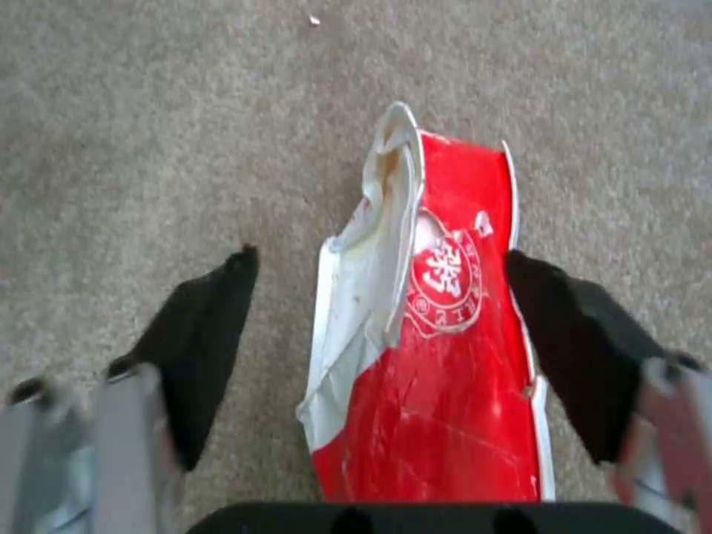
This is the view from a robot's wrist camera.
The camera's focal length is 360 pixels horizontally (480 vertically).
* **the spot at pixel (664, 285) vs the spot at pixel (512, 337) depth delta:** 4.1 cm
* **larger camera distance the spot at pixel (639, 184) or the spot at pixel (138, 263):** The spot at pixel (639, 184)
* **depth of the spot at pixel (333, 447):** 11.9 cm
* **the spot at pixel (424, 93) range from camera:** 22.7 cm
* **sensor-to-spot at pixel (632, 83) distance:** 24.3 cm
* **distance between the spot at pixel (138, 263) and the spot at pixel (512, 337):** 17.1 cm
